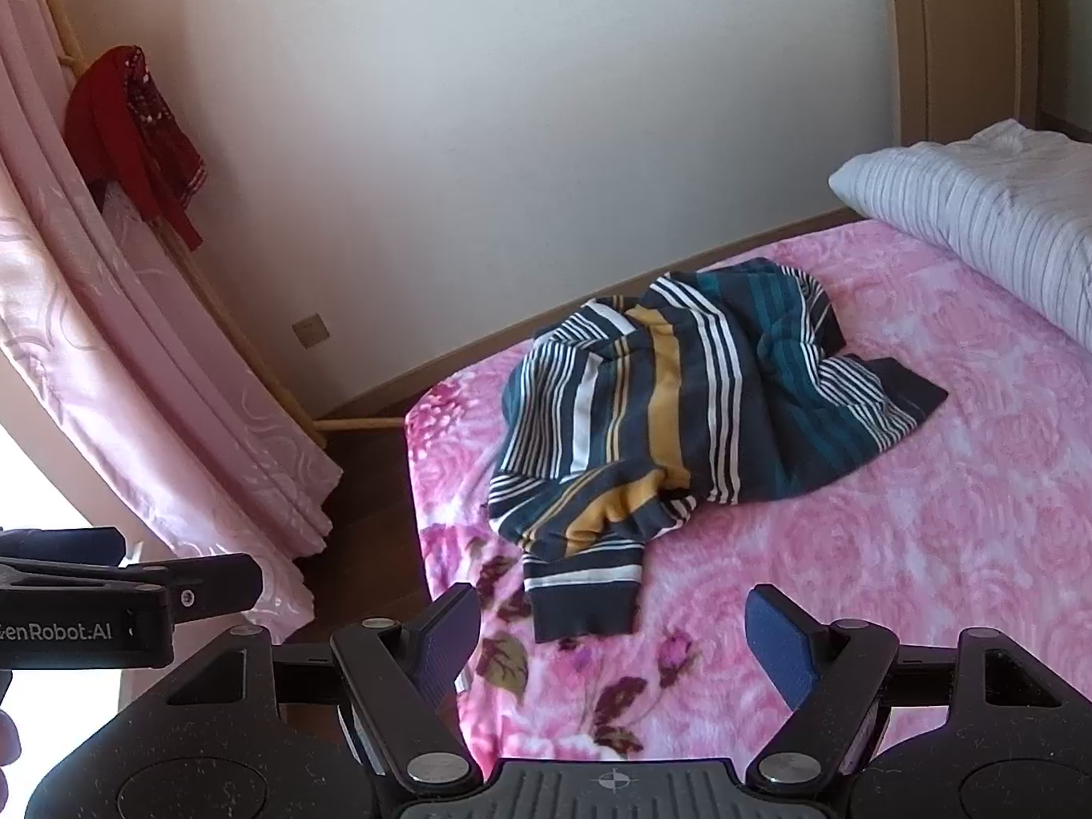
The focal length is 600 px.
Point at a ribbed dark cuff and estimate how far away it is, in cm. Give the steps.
Position in the image: (586, 606)
Endpoints: (533, 616), (636, 605)
Size in the image = sqrt((636 - 533)^2 + (616 - 605)^2) = 104 px
Physical size: about 9.8 cm
Distance = focal length * physical size / size in the image = 600 * 9.8 / 104 = 56.5 cm
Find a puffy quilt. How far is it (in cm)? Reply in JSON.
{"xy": [1039, 235], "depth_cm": 62.0}
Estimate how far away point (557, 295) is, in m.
1.667
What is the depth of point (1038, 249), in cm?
62.3
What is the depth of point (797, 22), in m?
1.314
